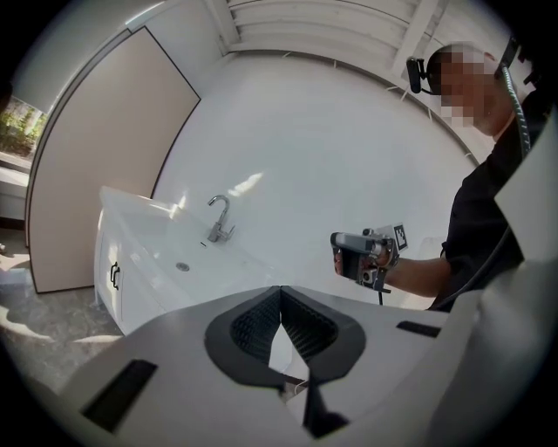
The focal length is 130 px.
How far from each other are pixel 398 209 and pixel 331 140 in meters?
0.627

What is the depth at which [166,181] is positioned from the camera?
0.870m

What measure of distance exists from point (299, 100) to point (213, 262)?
49.80 inches

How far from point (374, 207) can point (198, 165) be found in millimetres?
1227

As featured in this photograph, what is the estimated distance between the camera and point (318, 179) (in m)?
0.741

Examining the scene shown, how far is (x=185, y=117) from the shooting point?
0.879 meters

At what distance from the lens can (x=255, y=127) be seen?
0.820m

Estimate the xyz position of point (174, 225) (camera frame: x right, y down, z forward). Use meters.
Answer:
(-0.608, 0.019, 0.657)

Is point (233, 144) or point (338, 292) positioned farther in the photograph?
point (233, 144)

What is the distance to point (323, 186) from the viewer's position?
735 millimetres

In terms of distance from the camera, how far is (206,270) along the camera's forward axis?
0.536 m

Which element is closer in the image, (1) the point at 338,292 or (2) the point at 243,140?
(1) the point at 338,292

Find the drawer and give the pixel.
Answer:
(106, 252)

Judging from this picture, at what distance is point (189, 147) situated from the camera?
2.860 feet

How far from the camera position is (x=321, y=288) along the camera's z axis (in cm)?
69.1

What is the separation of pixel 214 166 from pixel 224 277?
0.724 metres

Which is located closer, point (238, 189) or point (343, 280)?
point (343, 280)

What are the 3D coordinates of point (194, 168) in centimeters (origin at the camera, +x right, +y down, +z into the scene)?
(-62.2, -40.5, 84.5)
